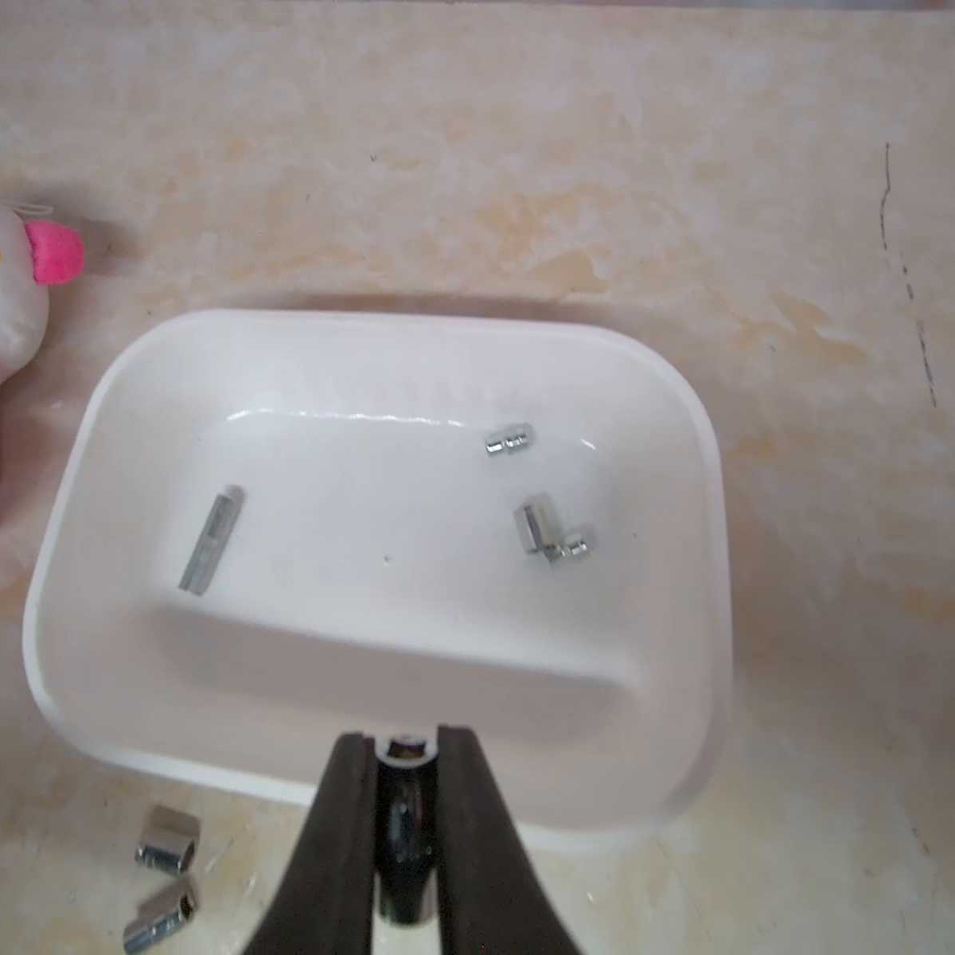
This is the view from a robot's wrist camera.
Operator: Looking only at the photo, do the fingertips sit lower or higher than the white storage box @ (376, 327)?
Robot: The fingertips are lower in the photo.
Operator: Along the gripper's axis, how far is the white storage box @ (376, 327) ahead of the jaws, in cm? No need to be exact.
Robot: 16 centimeters ahead.
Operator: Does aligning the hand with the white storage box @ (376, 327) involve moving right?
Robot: no
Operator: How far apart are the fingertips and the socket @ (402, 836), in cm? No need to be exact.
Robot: 2 centimeters in a straight line.
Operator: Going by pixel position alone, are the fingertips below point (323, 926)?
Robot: No.
